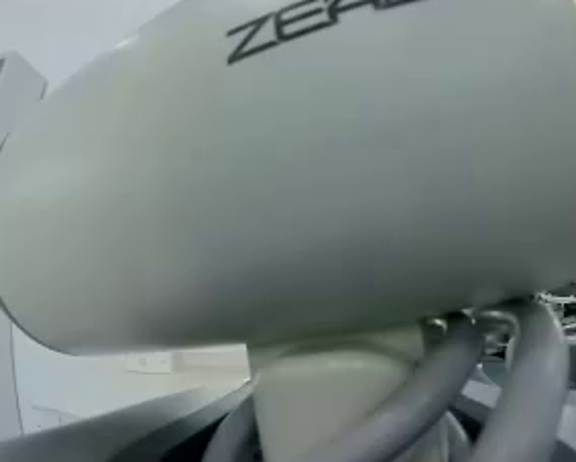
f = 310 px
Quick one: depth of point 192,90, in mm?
The camera is 61 mm from point 192,90.

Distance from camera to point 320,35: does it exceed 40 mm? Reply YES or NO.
YES.

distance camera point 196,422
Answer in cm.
I'd say 8.0 cm.

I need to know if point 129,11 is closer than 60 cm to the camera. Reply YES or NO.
NO.

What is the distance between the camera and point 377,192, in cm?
Depth: 5.1 cm.

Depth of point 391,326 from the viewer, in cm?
It's 7.0 cm away.

